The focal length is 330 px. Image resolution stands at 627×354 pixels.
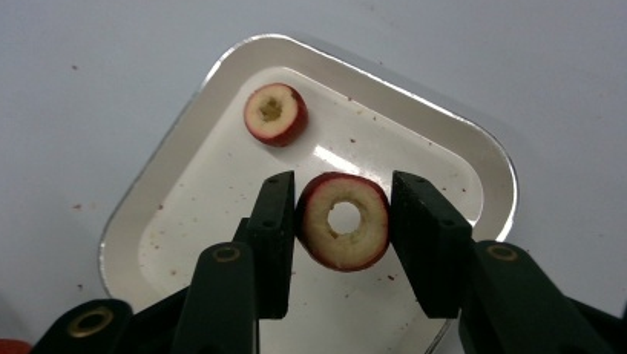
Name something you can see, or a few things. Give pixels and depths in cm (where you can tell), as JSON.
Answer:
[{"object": "cored red fruit ring", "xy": [344, 221]}, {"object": "tray", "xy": [468, 143], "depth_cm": 13.3}]

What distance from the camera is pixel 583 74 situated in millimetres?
137

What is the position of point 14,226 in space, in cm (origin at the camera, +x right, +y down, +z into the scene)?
(-19.0, 3.1, 21.1)

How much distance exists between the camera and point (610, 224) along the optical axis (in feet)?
0.40

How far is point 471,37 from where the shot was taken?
0.505 feet

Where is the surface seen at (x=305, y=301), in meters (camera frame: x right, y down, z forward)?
(-0.003, 0.054, 0.145)

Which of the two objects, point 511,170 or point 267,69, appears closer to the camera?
point 511,170

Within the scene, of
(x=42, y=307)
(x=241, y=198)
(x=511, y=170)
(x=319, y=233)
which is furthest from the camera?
(x=42, y=307)

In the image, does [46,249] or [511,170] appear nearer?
[511,170]

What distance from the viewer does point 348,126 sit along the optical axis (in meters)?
0.16

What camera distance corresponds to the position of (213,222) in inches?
6.56

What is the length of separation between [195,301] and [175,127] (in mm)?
132

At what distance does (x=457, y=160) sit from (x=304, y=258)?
0.258ft

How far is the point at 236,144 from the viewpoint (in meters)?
0.17

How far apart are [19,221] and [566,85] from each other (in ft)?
1.01

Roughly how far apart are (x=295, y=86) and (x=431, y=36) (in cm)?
7.1

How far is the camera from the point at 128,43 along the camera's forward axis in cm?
22.0

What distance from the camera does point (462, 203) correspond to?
0.447 feet
